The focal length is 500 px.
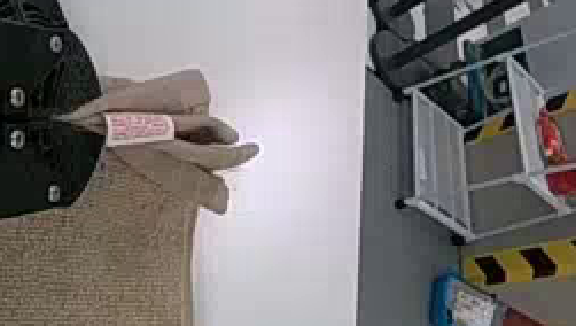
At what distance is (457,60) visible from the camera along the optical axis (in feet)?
8.725

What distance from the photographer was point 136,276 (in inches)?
10.81

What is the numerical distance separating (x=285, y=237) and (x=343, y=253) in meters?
0.060

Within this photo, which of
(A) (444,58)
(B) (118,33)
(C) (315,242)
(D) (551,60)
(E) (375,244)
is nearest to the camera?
(B) (118,33)

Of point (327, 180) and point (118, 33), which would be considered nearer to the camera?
point (118, 33)

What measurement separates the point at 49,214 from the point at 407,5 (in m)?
2.315

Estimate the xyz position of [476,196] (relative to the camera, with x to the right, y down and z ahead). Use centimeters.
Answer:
(79.3, 13.6, 215.2)

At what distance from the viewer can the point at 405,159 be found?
6.833 feet

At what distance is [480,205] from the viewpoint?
6.943 ft

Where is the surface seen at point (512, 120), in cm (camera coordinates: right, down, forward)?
(98.4, -19.0, 220.4)

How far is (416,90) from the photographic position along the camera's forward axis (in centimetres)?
213.5

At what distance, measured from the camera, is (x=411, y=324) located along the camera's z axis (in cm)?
179.2

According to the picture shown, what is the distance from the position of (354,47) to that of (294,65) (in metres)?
0.103

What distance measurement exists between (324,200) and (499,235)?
1.815 meters

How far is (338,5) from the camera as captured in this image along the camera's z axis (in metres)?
0.514

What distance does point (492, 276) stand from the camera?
6.690 feet

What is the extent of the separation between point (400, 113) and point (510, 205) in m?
0.568

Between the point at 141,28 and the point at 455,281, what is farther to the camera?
the point at 455,281

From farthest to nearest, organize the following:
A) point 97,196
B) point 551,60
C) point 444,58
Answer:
point 444,58 → point 551,60 → point 97,196

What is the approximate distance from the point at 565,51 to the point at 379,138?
908 mm

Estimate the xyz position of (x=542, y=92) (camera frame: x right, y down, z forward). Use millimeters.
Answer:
(1078, -300, 2121)

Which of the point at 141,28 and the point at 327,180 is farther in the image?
the point at 327,180

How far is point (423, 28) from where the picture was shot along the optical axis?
2.606 meters
